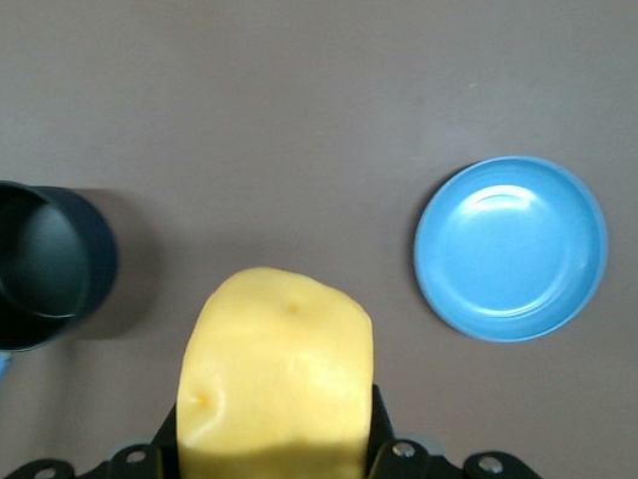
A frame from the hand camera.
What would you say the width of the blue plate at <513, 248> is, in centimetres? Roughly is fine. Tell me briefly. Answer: The estimated width of the blue plate at <513, 248> is 20 centimetres.
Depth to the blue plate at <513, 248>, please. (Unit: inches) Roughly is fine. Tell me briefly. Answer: The blue plate at <513, 248> lies at roughly 20 inches from the camera.
